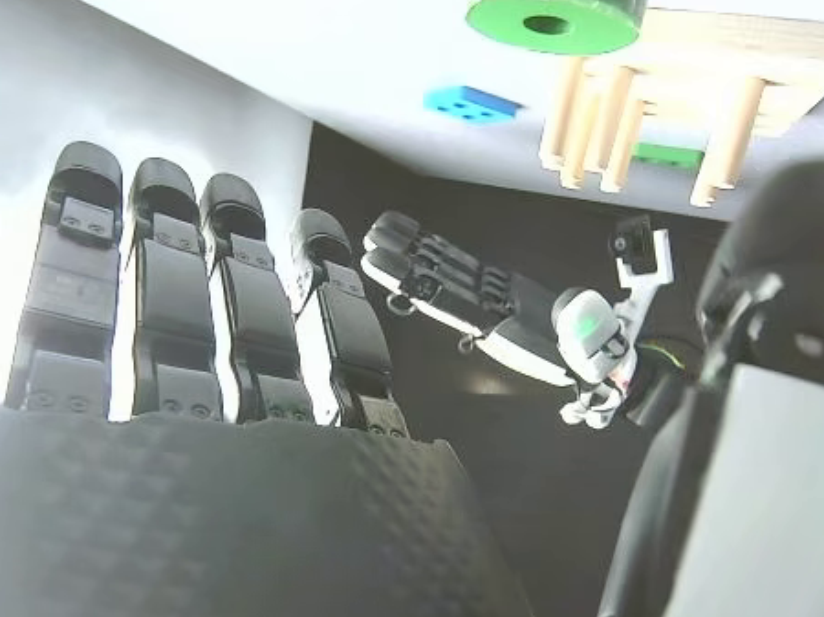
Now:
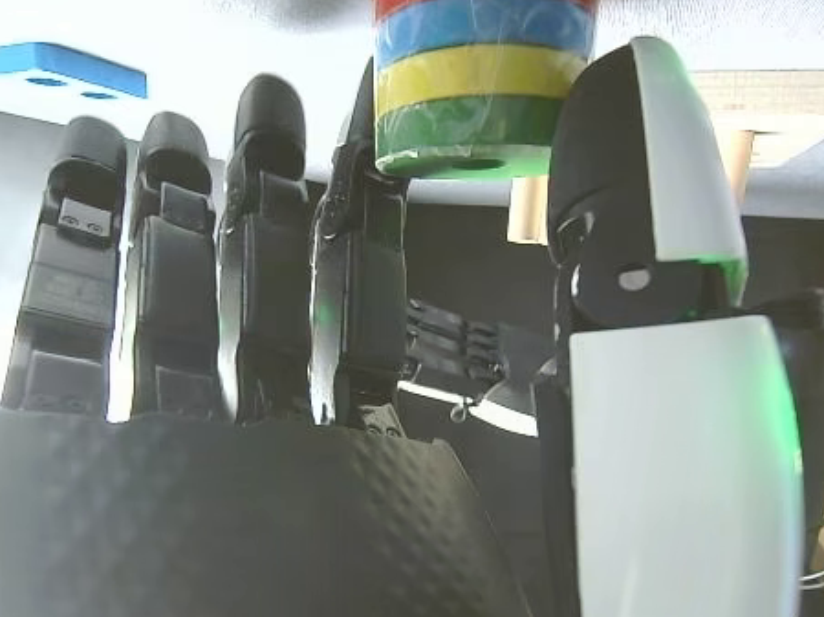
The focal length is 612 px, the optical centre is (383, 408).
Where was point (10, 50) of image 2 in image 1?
out of view
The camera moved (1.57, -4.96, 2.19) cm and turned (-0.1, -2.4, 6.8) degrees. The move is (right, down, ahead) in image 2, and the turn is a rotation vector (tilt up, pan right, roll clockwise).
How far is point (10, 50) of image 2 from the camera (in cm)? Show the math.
In image 1: out of view, so can't triangulate
Estimated depth ≈ 19.5 cm
